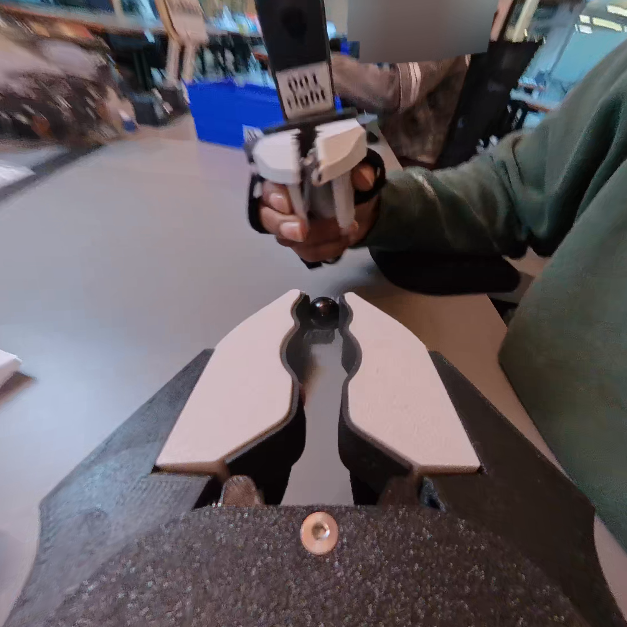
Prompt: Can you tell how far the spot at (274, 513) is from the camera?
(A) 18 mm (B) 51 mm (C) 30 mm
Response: B

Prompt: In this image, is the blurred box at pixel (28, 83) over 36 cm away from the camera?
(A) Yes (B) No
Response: A

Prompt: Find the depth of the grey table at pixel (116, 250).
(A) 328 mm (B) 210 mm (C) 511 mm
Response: A

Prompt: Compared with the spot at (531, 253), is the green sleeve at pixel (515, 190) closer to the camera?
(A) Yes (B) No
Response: A

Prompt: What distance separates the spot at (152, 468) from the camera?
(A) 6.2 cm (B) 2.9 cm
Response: A

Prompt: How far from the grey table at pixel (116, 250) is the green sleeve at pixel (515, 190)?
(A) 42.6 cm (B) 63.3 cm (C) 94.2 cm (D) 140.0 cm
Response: A

